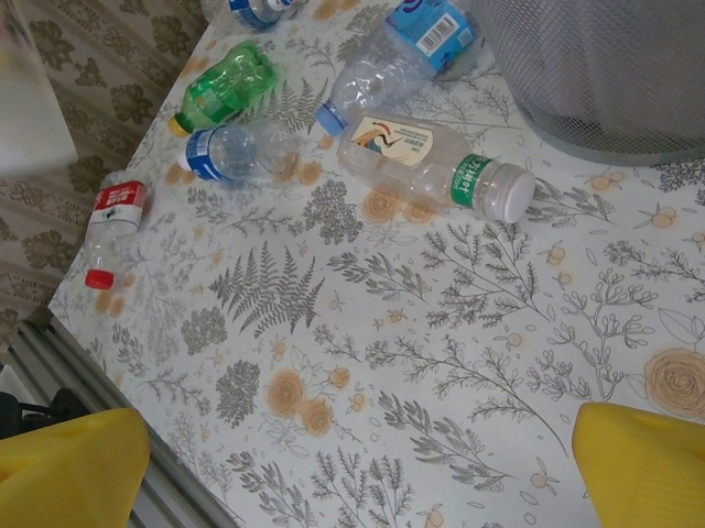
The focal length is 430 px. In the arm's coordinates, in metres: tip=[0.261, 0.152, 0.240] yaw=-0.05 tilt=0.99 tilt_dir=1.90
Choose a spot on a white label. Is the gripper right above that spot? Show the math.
White label: pixel (404, 143)
Spot straight below the gripper: (536, 451)
Error right in the image ≈ -0.046 m
Error up in the image ≈ 0.222 m
Image right, in the arm's axes = (cos(yaw), sin(yaw)) = (cos(-0.05), sin(-0.05)) = (0.999, -0.050)
Image up, in the arm's axes = (-sin(yaw), cos(yaw)) = (0.050, 0.999)
Move = error right × image right + error up × image up = -0.046 × (0.999, -0.050) + 0.222 × (0.050, 0.999) = (-0.035, 0.224) m
New position = tip + move = (0.261, 0.152) + (-0.035, 0.224) = (0.226, 0.376) m
Distance to move = √((-0.035)² + 0.224²) = 0.227 m
Lined up (within 0.02 m)? 0.227 ≥ 0.02, so no
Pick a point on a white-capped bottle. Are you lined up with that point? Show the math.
White-capped bottle: pixel (420, 160)
Spot straight below the gripper: (536, 451)
Error right in the image ≈ -0.035 m
Error up in the image ≈ 0.202 m
Image right, in the arm's axes = (cos(yaw), sin(yaw)) = (cos(-0.05), sin(-0.05)) = (0.999, -0.050)
Image up, in the arm's axes = (-sin(yaw), cos(yaw)) = (0.050, 0.999)
Move = error right × image right + error up × image up = -0.035 × (0.999, -0.050) + 0.202 × (0.050, 0.999) = (-0.025, 0.204) m
New position = tip + move = (0.261, 0.152) + (-0.025, 0.204) = (0.236, 0.356) m
Distance to move = √((-0.025)² + 0.204²) = 0.206 m
Lined up (within 0.02 m)? 0.206 ≥ 0.02, so no
